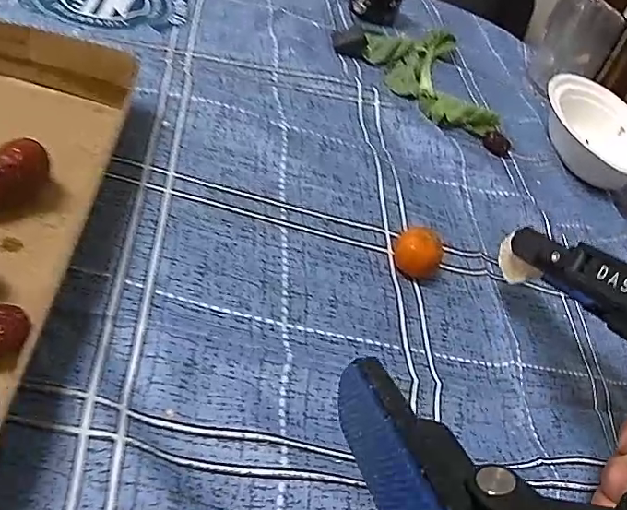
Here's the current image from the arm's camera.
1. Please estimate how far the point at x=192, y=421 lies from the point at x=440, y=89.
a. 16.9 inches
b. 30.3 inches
a
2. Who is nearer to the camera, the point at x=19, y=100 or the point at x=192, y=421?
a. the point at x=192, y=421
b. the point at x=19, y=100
a
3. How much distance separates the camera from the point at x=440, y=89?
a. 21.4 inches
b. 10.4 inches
a
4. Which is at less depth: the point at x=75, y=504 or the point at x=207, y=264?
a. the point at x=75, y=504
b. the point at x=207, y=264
a
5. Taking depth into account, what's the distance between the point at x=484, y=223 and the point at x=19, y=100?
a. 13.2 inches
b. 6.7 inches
a
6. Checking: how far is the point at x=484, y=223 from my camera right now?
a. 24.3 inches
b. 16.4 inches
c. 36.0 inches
b
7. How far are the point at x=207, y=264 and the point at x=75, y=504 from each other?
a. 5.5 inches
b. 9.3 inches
a
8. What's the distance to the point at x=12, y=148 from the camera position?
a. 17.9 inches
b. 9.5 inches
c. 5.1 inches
b
